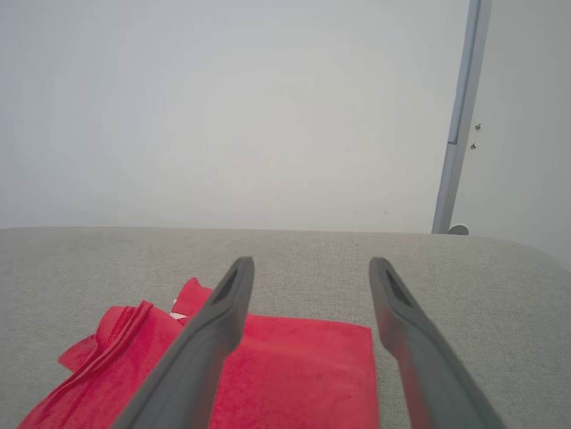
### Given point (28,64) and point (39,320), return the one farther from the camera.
Point (28,64)

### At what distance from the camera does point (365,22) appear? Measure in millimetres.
470 mm

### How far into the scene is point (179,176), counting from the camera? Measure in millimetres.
679 mm

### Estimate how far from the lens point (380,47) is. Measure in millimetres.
482 mm

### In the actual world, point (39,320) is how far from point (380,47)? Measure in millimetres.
606 mm

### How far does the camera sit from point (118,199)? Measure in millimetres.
742 mm

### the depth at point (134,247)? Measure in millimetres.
450 mm

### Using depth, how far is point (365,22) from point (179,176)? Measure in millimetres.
486 mm

